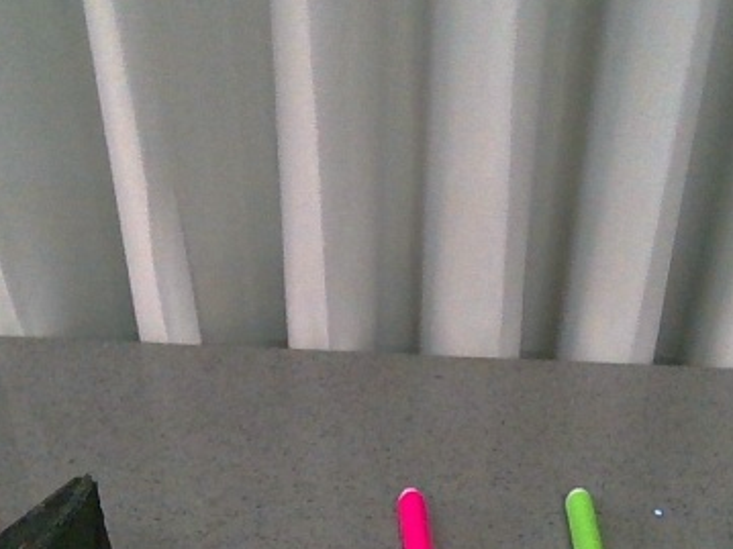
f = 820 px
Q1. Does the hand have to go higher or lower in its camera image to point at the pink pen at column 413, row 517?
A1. To be aimed dead at the pink pen, I should move in my camera view down.

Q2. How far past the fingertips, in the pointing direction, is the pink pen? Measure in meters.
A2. The forward distance from the fingertips along the tool axis to the pink pen is 0.273 meters.

